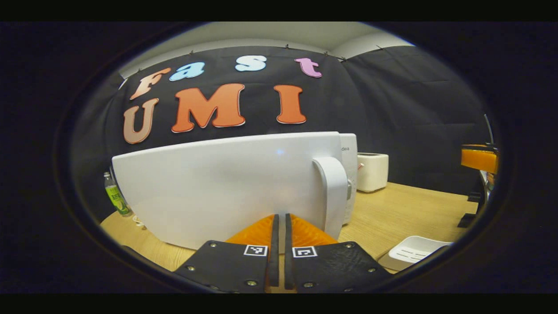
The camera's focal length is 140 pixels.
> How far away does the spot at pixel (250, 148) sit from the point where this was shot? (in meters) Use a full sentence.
In this image, the depth of the spot at pixel (250, 148) is roughly 0.138 meters.
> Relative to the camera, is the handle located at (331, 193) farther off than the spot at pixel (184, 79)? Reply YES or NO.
NO
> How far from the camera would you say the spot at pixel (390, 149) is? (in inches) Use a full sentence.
Seen from the camera, the spot at pixel (390, 149) lies at a depth of 24.3 inches.
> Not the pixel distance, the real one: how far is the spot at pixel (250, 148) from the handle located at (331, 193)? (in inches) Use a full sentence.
The Euclidean distance from the spot at pixel (250, 148) to the handle located at (331, 193) measures 3.8 inches.
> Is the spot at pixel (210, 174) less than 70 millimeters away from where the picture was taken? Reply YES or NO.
NO
